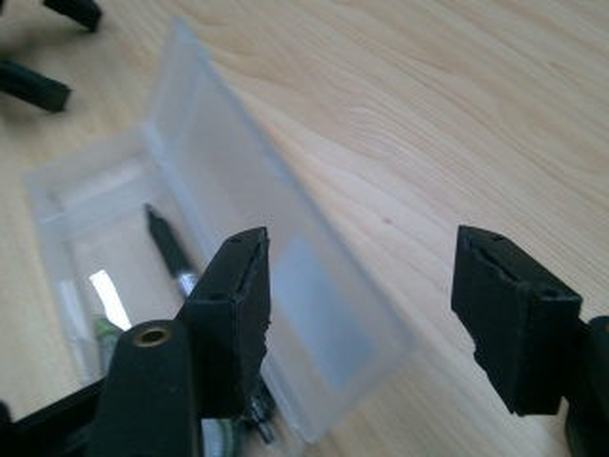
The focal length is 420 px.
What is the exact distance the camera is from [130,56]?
332 millimetres

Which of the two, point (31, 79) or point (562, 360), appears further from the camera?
point (31, 79)

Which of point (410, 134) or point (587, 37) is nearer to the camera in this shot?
point (410, 134)

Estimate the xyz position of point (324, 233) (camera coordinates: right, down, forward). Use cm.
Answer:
(1.2, 0.3, 23.1)

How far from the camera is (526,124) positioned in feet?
0.853

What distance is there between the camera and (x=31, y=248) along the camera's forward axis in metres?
0.244

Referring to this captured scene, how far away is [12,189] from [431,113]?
27.3 centimetres

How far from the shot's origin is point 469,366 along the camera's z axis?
187 millimetres

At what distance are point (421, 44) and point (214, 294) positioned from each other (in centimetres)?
30.0

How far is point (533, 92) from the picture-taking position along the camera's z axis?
275mm

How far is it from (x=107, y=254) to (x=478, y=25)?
12.31 inches

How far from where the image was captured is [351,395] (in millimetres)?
186

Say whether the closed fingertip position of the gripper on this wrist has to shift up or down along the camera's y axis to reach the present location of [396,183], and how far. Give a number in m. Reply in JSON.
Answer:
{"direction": "up", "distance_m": 0.033}

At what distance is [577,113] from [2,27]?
1.514 ft

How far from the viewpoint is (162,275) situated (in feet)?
0.745

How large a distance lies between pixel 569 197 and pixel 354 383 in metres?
0.163

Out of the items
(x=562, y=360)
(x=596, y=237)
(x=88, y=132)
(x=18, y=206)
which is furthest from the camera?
(x=88, y=132)

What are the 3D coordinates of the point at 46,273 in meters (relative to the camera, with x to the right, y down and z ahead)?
(-0.142, 0.025, 0.235)

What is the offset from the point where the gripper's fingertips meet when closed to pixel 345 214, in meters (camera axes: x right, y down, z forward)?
(0.009, -0.015, 0.124)

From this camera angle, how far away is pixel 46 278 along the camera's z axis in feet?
0.763

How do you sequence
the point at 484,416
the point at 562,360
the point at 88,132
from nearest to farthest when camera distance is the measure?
1. the point at 562,360
2. the point at 484,416
3. the point at 88,132

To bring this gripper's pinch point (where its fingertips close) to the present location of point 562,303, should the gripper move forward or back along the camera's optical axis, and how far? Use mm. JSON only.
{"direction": "back", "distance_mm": 45}

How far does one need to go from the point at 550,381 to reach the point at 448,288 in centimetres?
14.0

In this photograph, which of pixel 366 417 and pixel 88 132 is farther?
pixel 88 132

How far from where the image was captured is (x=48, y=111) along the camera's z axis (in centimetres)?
30.3

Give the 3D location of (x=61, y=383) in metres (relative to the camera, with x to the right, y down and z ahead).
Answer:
(-0.115, 0.074, 0.202)

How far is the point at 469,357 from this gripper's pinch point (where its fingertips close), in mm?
112
